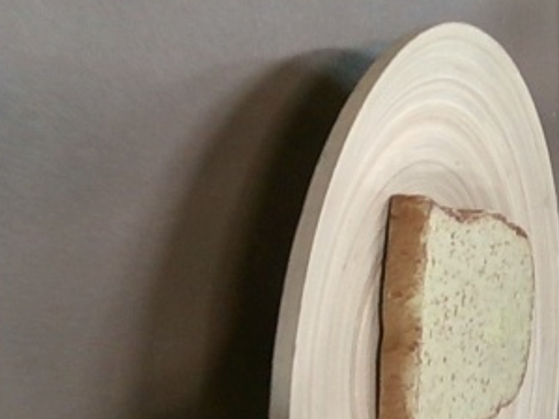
<question>From the camera, how far is the toast at (458, 324)?</question>
<answer>32.6 cm.</answer>
<question>Estimate how far from the lens pixel (352, 158) is.</question>
<answer>24.4 cm.</answer>
<question>what depth is pixel (79, 58) at</question>
<answer>20.5 cm.</answer>
<question>Which sits in front relative to the camera, pixel (167, 318) or pixel (543, 328)?</question>
<answer>Pixel (167, 318).</answer>
<question>Which is at a greater distance from the camera, pixel (487, 150) or pixel (55, 382)?</question>
<answer>Pixel (487, 150).</answer>
<question>Next, the distance between pixel (167, 318) and the toast at (458, 324).</question>
<answer>15.4 cm.</answer>
